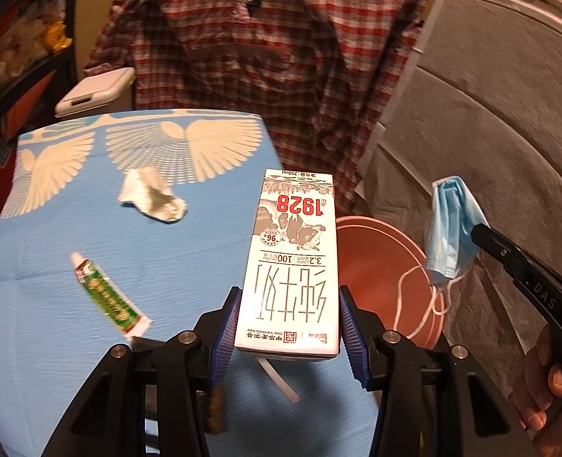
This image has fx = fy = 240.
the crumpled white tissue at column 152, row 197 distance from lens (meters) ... 0.252
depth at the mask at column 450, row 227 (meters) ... 0.172
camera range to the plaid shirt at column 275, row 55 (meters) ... 0.468
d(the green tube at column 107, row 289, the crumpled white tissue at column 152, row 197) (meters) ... 0.118
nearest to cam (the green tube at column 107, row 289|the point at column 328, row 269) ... point at column 328, row 269
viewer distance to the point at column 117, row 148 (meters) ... 0.295
